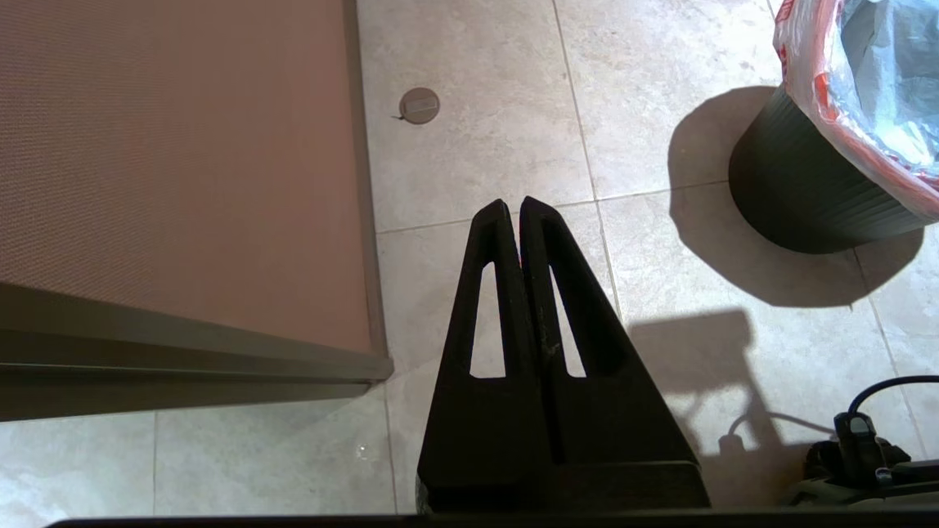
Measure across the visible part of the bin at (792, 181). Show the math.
True size ≈ 17.7 cm
Opposite edges: (743, 135), (860, 244)
Size in pixels = √((860 - 743)² + (244 - 135)²) = 160 px
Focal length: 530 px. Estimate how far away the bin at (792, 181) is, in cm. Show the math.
Depth = focal length × true size / size in pixels = 530 × 17.7 / 160 = 58.6 cm
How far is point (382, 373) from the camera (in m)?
0.599
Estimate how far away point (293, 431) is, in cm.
65.3
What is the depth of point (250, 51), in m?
0.378
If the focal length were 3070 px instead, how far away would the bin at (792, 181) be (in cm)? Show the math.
Depth = focal length × true size / size in pixels = 3070 × 17.7 / 160 = 339.6 cm
